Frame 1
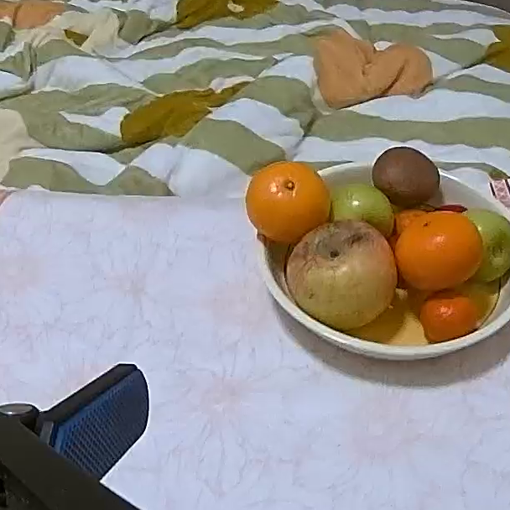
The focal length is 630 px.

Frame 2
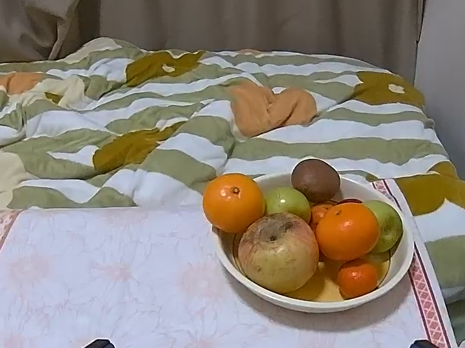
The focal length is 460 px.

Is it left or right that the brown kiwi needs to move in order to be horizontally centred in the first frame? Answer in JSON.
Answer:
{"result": "left"}
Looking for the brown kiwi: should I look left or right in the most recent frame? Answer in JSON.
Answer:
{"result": "right"}
